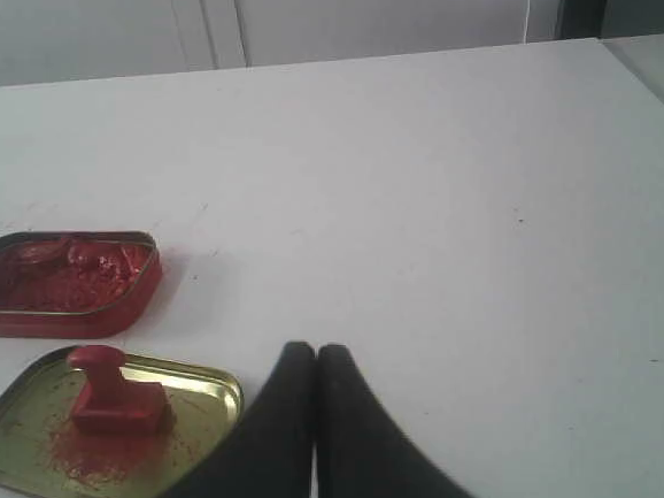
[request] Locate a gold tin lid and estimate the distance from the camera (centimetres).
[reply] 198,385, 30.5 centimetres
